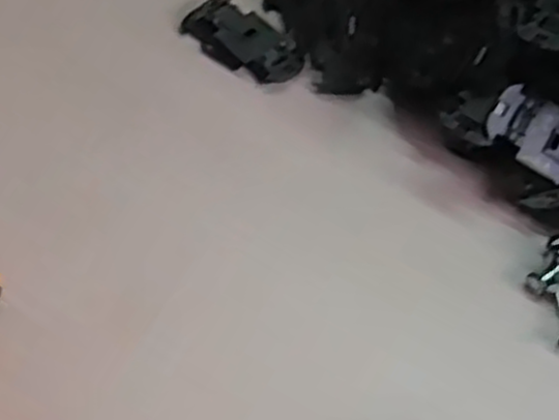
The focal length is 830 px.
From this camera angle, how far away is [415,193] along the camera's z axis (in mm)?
403

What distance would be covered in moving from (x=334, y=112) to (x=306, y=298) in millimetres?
105

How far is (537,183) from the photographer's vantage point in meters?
0.386

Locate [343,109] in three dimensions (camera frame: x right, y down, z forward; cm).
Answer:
(3.2, -5.1, 42.8)

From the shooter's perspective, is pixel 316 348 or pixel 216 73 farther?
pixel 216 73

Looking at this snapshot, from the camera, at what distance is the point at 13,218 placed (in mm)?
381

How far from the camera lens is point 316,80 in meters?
0.432

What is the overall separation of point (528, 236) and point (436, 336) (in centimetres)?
6.7

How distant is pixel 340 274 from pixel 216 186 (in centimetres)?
7.4

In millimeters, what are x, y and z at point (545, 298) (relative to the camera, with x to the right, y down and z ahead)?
(117, 39, 368)

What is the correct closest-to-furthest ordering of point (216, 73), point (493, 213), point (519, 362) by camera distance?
point (519, 362) → point (493, 213) → point (216, 73)

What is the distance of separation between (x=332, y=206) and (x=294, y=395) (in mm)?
95

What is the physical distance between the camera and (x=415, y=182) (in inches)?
16.00

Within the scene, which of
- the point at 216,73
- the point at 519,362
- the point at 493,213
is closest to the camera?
the point at 519,362

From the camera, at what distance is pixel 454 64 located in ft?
1.281

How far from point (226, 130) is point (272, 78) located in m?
0.039

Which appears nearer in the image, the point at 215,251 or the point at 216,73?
the point at 215,251

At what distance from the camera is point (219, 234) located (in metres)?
0.389

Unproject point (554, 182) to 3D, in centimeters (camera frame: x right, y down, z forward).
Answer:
(12.3, -1.2, 37.8)

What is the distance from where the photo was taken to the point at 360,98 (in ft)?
1.413

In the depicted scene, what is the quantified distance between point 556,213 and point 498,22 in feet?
0.301

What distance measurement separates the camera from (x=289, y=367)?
36.0cm

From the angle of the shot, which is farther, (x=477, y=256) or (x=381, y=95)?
(x=381, y=95)
